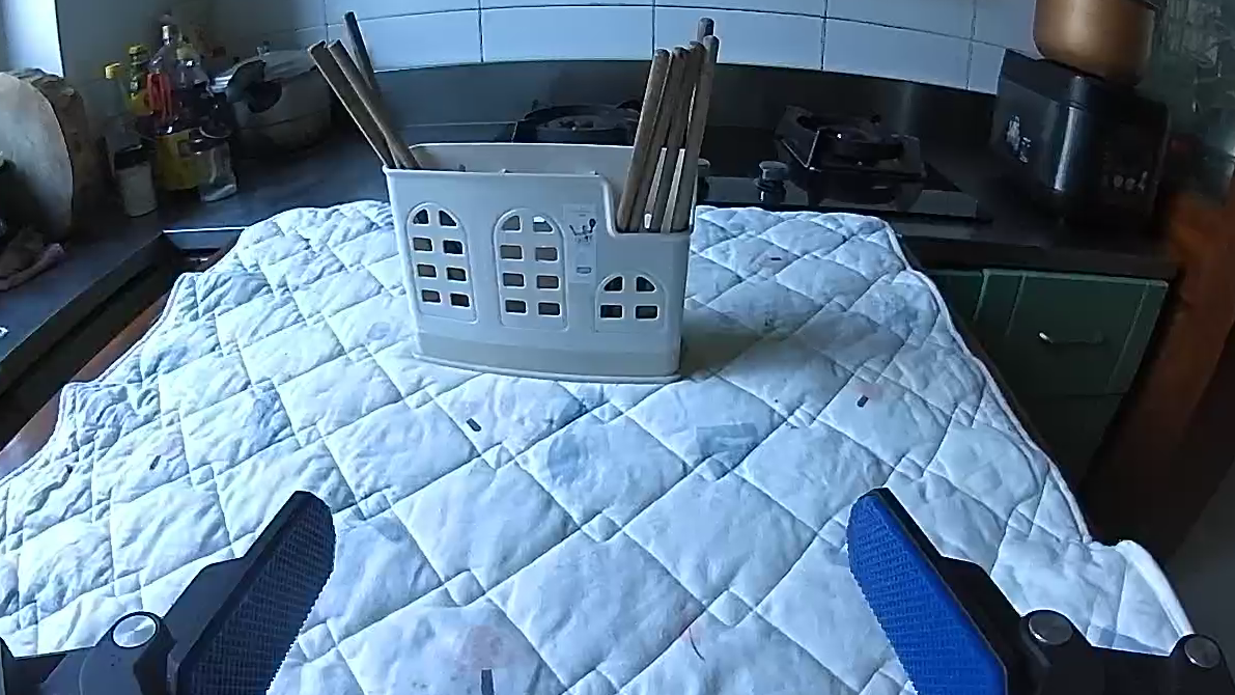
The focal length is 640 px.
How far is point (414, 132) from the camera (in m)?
1.17
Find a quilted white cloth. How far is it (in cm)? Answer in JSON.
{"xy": [590, 672], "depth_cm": 24.6}
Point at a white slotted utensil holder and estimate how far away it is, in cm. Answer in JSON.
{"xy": [522, 274], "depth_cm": 40.1}
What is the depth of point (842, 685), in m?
0.23
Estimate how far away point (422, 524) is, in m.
0.32
